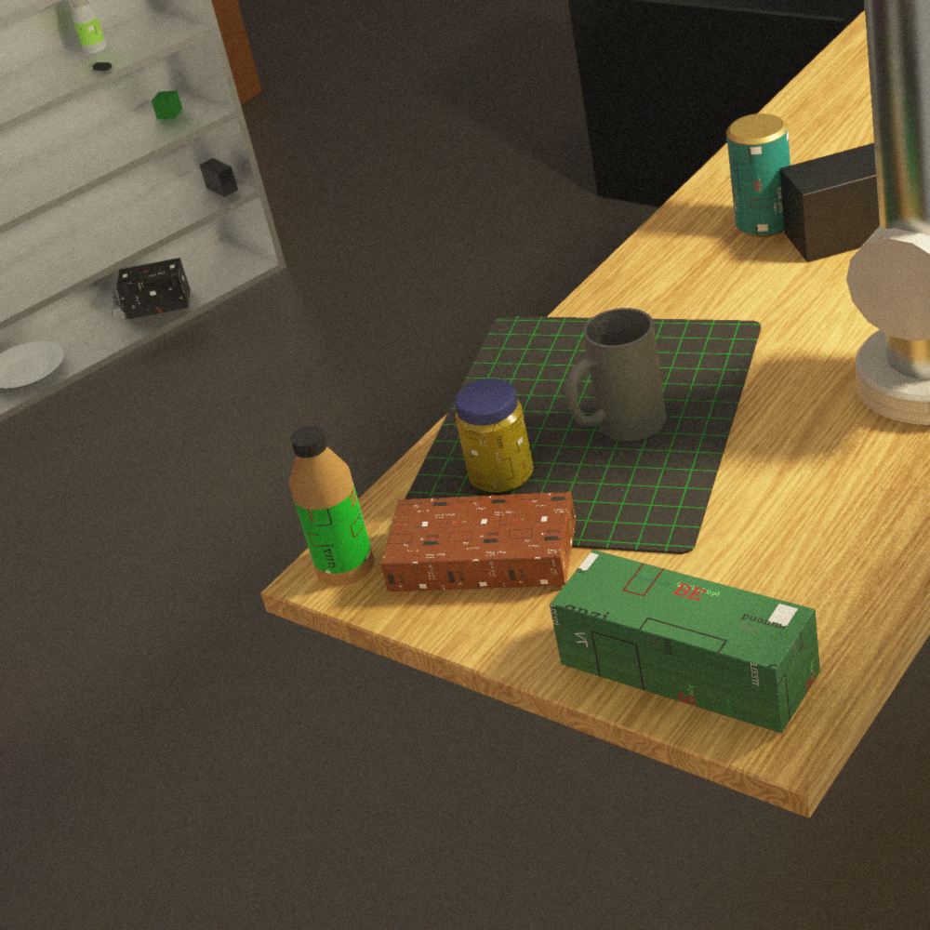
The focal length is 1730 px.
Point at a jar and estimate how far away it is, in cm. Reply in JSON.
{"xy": [493, 435], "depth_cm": 159.7}
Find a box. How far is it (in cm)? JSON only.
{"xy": [480, 542], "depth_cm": 153.8}
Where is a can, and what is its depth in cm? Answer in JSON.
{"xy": [758, 172], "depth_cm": 187.7}
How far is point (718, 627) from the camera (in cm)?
135.2
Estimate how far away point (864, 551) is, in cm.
149.4
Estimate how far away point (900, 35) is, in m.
1.42
